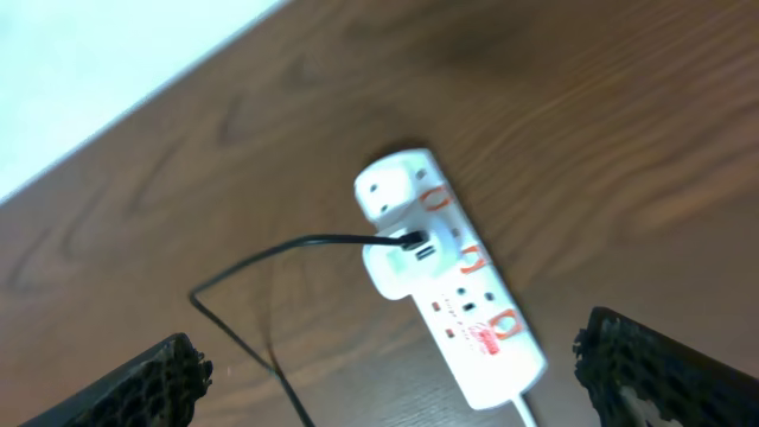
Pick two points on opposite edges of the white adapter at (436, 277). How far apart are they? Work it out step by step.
Physical size ≈ 20.8 cm
Endpoints: (372, 165), (507, 401)
Size in the image = √((507 - 372)² + (401 - 165)²) = 272 px
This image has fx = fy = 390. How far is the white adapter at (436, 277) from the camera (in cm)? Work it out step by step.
Distance from the camera = focal length × physical size / size in the image = 390 × 20.8 / 272 = 29.8 cm
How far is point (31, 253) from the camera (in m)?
0.451
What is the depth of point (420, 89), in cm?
34.7
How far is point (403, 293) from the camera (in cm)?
28.1
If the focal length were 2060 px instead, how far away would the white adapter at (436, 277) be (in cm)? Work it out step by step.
Distance from the camera = focal length × physical size / size in the image = 2060 × 20.8 / 272 = 157.5 cm
